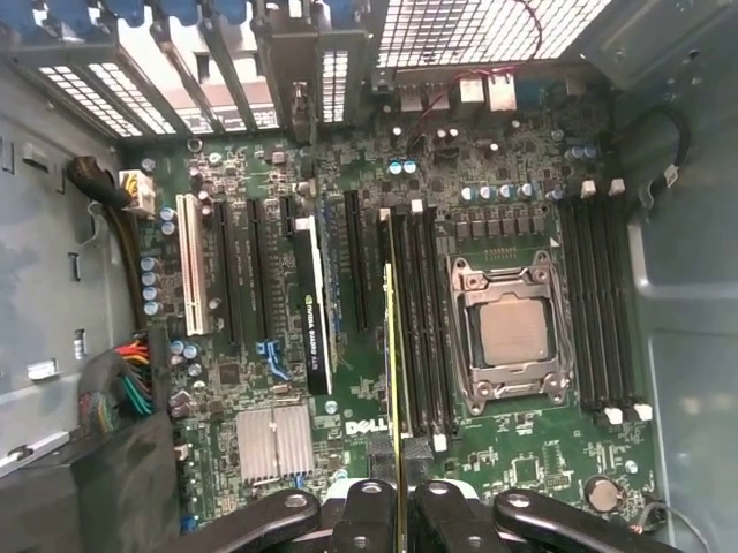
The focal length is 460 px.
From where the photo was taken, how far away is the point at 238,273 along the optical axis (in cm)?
28.9

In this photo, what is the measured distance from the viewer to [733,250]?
0.24 m

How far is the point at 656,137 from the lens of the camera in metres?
0.28

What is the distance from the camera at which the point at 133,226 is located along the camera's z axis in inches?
11.04

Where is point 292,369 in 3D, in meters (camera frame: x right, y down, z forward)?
(-0.048, 0.055, 0.291)

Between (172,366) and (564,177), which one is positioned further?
(564,177)

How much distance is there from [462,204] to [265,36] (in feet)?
0.54

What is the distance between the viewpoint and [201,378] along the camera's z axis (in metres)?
0.29

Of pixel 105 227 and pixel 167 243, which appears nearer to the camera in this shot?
pixel 105 227

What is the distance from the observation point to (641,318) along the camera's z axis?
12.10 inches

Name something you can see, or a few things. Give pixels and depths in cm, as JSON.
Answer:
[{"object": "socket", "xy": [510, 334], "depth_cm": 29.6}]

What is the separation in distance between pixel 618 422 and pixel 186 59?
318 mm

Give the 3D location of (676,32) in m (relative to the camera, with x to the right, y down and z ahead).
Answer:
(0.148, -0.120, 0.217)

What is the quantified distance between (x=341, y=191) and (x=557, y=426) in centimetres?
21.1

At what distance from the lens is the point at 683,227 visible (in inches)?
10.61

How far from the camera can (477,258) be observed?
0.30m

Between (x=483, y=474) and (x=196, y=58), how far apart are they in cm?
28.9

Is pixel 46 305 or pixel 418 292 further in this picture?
pixel 418 292
